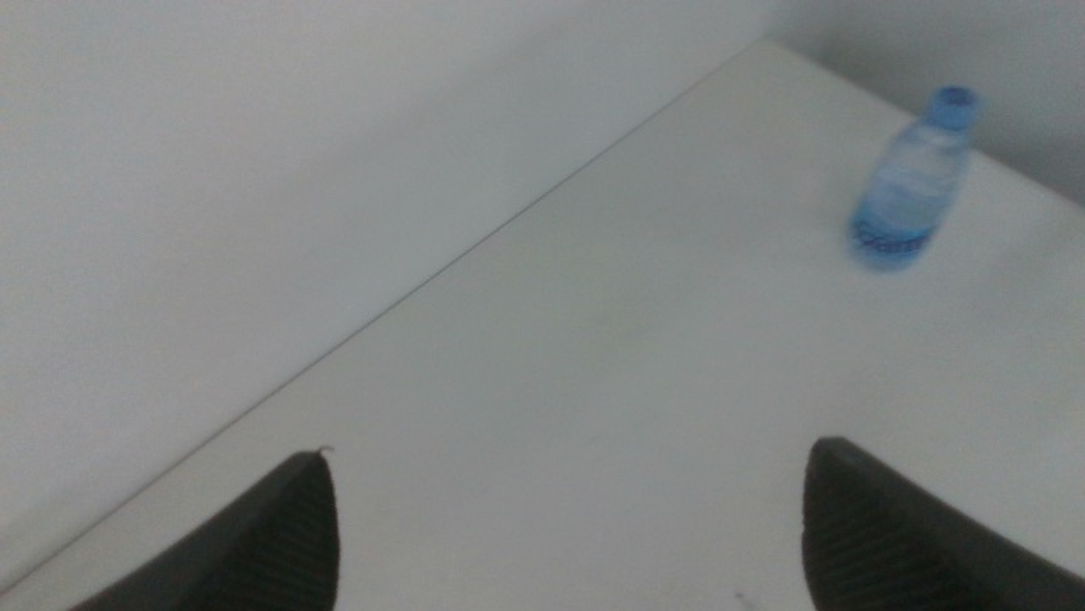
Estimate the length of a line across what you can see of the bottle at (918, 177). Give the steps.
True size ≈ 5.9 cm
Edge pixels: (882, 157), (954, 198)
Size in the image = √((954 − 882)² + (198 − 157)²) = 83 px
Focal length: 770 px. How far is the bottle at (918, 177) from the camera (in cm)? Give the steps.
Distance = focal length × true size ÷ size in the image = 770 × 5.9 ÷ 83 = 54.7 cm
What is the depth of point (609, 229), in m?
0.703
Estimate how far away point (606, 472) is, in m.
0.572
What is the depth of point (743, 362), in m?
0.610
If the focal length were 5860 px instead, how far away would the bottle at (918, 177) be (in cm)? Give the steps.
Distance = focal length × true size ÷ size in the image = 5860 × 5.9 ÷ 83 = 416.6 cm
